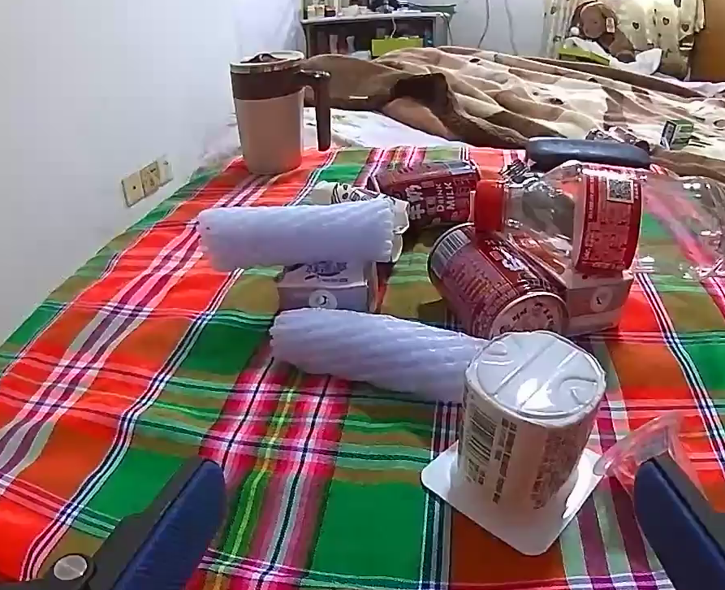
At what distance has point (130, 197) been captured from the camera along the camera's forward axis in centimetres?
139.8

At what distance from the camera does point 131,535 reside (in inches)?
3.02

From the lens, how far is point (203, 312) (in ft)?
1.048

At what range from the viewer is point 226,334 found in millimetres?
298

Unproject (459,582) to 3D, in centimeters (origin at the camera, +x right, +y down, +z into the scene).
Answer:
(3.1, 10.0, 15.2)

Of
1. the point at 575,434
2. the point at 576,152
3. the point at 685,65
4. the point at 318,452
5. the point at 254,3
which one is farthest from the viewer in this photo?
the point at 685,65

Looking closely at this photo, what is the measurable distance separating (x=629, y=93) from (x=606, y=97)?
27.0 cm

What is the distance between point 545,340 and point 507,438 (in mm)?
42

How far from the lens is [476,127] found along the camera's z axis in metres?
0.809

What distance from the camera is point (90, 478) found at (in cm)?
20.2

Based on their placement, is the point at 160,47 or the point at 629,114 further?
the point at 160,47

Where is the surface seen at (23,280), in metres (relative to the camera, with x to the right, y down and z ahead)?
(-0.849, -0.044, 1.037)

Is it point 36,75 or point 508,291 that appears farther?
point 36,75

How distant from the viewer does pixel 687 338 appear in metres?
0.256

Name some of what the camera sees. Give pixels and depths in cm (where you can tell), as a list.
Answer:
- dark case (590,153)
- red can (493,279): 24.0 cm
- clear plastic bottle (570,218)
- plaid tablecloth (58,396): 25.1 cm
- upturned yogurt cup (525,429): 14.4 cm
- brown lid (266,78): 50.0 cm

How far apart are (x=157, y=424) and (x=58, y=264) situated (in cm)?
116.9

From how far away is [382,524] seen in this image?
178 mm

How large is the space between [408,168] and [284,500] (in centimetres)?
27.3
